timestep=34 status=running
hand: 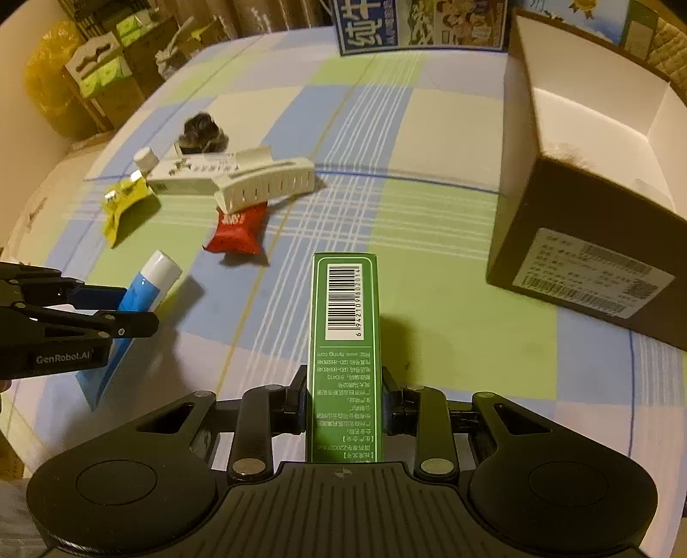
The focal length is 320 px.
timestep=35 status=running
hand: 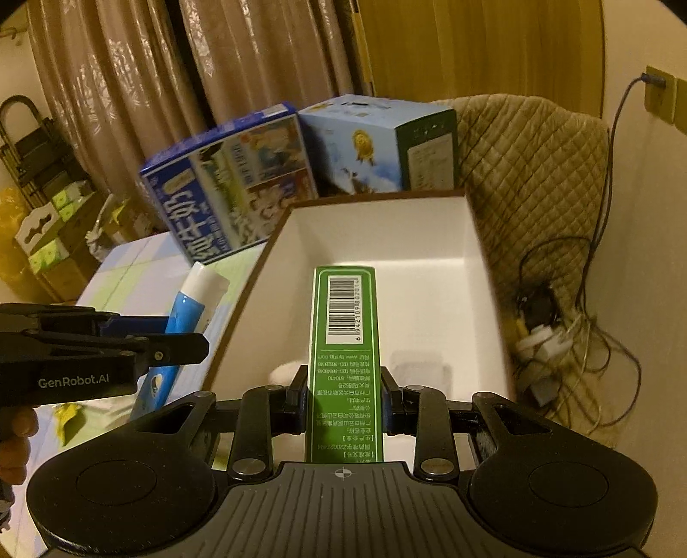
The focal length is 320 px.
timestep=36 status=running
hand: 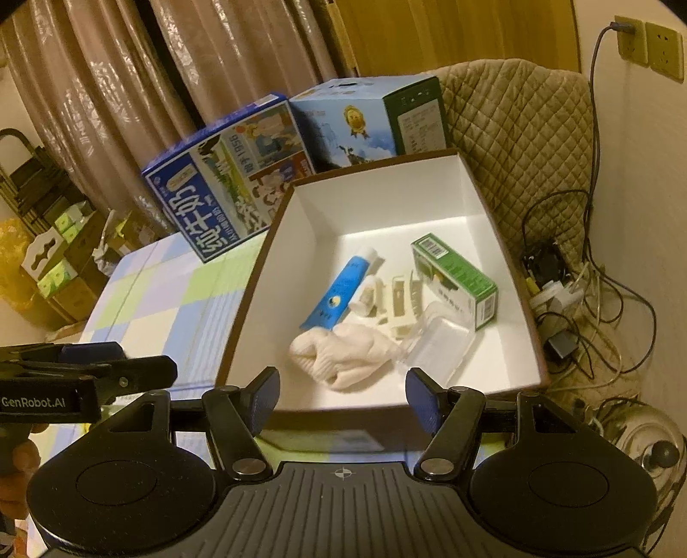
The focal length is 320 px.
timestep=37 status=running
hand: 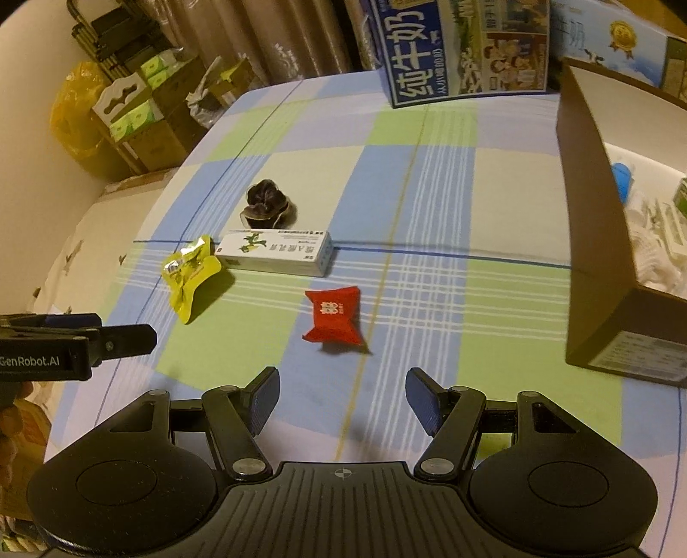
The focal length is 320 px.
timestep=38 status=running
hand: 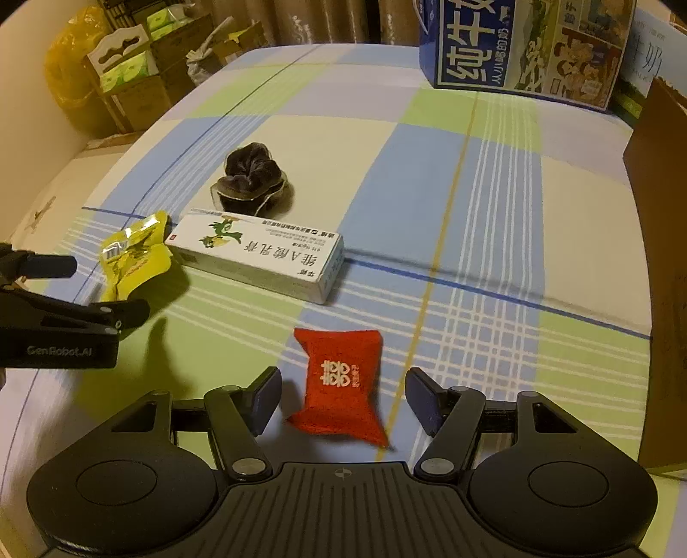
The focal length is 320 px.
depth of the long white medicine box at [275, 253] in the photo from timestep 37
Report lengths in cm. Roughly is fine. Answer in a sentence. The distance between the lens and the long white medicine box at [275, 253] in the photo from timestep 37 is 31 cm.
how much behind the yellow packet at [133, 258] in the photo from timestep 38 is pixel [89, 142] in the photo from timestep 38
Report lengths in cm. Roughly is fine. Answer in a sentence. Compared with the yellow packet at [133, 258] in the photo from timestep 38, pixel [89, 142] in the photo from timestep 38 is farther from the lens by 86 cm.
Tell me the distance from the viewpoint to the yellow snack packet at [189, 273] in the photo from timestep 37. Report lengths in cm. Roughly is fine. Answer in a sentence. The camera is separated from the yellow snack packet at [189, 273] in the photo from timestep 37 by 34 cm.
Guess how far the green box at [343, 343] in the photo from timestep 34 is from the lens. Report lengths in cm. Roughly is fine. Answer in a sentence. The distance between the lens and the green box at [343, 343] in the photo from timestep 34 is 12 cm.
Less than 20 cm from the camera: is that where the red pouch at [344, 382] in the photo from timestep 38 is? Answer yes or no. Yes.
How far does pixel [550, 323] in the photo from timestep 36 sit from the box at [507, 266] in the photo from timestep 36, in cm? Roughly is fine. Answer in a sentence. Measured point to point, the box at [507, 266] in the photo from timestep 36 and pixel [550, 323] in the photo from timestep 36 are 41 cm apart.
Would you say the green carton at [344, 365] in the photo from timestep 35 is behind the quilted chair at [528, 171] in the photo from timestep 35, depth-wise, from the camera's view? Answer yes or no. No.
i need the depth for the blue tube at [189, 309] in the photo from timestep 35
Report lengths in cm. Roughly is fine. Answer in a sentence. The distance from the camera to the blue tube at [189, 309] in the photo from timestep 35 is 19 cm.
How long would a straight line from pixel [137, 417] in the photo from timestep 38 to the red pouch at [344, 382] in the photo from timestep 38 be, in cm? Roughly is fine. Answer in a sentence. Going straight from pixel [137, 417] in the photo from timestep 38 to the red pouch at [344, 382] in the photo from timestep 38 covers 10 cm.
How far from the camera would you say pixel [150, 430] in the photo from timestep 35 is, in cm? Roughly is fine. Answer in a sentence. The depth at pixel [150, 430] in the photo from timestep 35 is 7 cm.
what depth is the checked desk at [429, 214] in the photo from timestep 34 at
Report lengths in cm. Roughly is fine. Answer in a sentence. The range from the camera to the checked desk at [429, 214] in the photo from timestep 34 is 25 cm.
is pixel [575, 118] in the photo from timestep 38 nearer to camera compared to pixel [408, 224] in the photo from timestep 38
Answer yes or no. No.
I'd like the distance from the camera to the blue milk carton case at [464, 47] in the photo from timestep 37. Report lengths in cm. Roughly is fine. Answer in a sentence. Seen from the camera, the blue milk carton case at [464, 47] in the photo from timestep 37 lies at a depth of 33 cm.
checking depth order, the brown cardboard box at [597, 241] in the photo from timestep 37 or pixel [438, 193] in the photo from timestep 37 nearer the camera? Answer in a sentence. Looking at the brown cardboard box at [597, 241] in the photo from timestep 37 and pixel [438, 193] in the photo from timestep 37, the camera sits closer to the brown cardboard box at [597, 241] in the photo from timestep 37.
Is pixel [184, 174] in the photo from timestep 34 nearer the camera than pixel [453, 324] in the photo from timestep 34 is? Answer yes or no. No.
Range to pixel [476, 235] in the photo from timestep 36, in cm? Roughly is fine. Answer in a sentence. Pixel [476, 235] in the photo from timestep 36 has a depth from the camera of 39 cm.
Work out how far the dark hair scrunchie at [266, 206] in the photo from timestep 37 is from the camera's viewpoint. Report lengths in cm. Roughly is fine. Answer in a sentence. The distance between the lens and the dark hair scrunchie at [266, 206] in the photo from timestep 37 is 33 cm.
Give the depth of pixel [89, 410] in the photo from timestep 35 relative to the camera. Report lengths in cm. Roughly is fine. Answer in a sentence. The depth at pixel [89, 410] in the photo from timestep 35 is 39 cm.
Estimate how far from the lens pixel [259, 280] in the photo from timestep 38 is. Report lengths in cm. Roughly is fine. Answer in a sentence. Seen from the camera, pixel [259, 280] in the photo from timestep 38 lies at a depth of 20 cm.
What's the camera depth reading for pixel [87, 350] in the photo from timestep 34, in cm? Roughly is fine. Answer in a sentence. Along the camera's viewing axis, pixel [87, 350] in the photo from timestep 34 is 13 cm out.
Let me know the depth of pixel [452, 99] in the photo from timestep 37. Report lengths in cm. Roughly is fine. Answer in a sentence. Along the camera's viewing axis, pixel [452, 99] in the photo from timestep 37 is 42 cm out.
